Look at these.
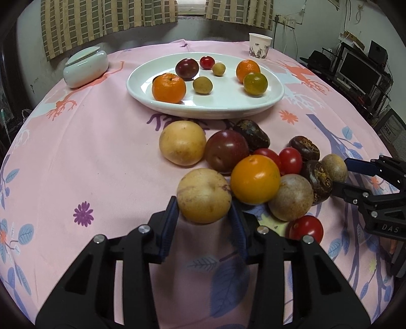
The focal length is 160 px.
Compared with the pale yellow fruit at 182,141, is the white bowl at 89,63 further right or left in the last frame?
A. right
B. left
B. left
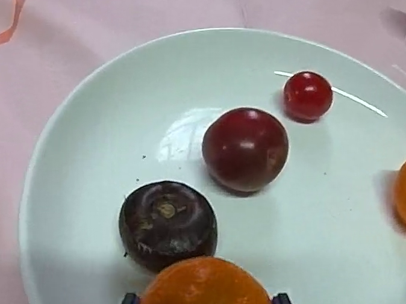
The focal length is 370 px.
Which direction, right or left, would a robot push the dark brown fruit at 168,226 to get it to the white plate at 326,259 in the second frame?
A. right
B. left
A. right
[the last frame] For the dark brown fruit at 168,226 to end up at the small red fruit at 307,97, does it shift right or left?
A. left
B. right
B. right
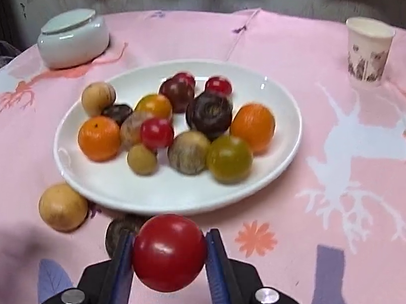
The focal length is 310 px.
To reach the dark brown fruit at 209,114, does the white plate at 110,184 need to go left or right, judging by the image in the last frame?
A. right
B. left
A. right
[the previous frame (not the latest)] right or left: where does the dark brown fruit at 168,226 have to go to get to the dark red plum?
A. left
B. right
B. right
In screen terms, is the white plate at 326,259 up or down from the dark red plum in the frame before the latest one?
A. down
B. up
A. down
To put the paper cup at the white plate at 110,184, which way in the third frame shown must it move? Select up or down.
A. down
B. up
A. down
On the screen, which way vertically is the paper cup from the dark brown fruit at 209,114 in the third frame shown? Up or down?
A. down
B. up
B. up
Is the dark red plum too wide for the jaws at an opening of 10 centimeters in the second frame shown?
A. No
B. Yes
A. No
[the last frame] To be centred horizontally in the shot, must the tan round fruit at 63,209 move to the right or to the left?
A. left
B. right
B. right
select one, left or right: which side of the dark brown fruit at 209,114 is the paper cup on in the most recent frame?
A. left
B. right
B. right
